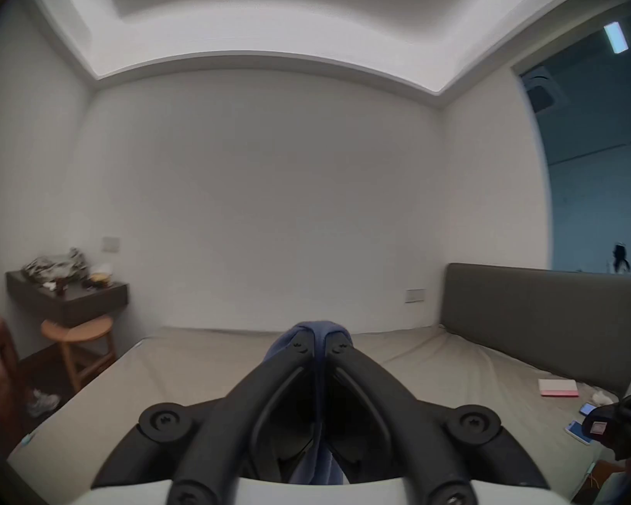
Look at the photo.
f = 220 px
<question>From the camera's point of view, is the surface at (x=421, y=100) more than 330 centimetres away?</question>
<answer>no</answer>
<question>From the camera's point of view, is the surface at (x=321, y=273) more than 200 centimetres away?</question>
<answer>no</answer>
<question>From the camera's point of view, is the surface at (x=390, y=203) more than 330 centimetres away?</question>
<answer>no</answer>
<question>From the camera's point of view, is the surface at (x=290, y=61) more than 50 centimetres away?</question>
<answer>yes</answer>
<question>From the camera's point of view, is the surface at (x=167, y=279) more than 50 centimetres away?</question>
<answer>yes</answer>
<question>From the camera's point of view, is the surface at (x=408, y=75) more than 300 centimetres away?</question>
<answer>no</answer>
